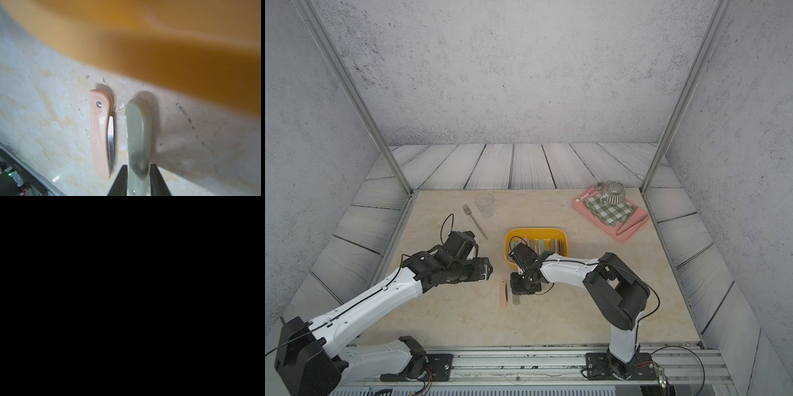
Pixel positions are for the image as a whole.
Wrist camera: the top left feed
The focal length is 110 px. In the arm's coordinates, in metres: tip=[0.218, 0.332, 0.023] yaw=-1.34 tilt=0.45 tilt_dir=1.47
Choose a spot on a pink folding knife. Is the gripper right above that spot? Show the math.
Pink folding knife: at (100, 135)
Spot straight below the gripper: (140, 164)
Offset right in the image ≈ -0.040 m
Offset up in the image ≈ 0.016 m
Image right, in the arm's axes = (cos(yaw), sin(yaw)) = (cos(-1.34), sin(-1.34)) = (0.229, -0.973)
Image up, in the arm's axes = (-sin(yaw), cos(yaw)) = (0.973, 0.229)
Move = offset right * image right + offset up * image up = -0.040 * (0.229, -0.973) + 0.016 * (0.973, 0.229) = (0.006, 0.043) m
Goal = tip + move = (0.218, 0.332) + (0.006, 0.043) = (0.224, 0.375) m
Distance to move = sqrt(0.006^2 + 0.043^2) = 0.043 m
Lined up (within 0.02 m)? 0.043 >= 0.02, so no
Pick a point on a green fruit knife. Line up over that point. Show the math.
Green fruit knife: at (138, 132)
Spot straight below the gripper: (140, 164)
Offset right in the image ≈ -0.002 m
Offset up in the image ≈ 0.029 m
Image right, in the arm's axes = (cos(yaw), sin(yaw)) = (cos(-1.34), sin(-1.34)) = (0.229, -0.973)
Image up, in the arm's axes = (-sin(yaw), cos(yaw)) = (0.973, 0.229)
Move = offset right * image right + offset up * image up = -0.002 * (0.229, -0.973) + 0.029 * (0.973, 0.229) = (0.028, 0.009) m
Goal = tip + move = (0.218, 0.332) + (0.028, 0.009) = (0.246, 0.341) m
Distance to move = sqrt(0.028^2 + 0.009^2) = 0.029 m
Lined up to begin with (within 0.02 m)? 0.029 >= 0.02, so no
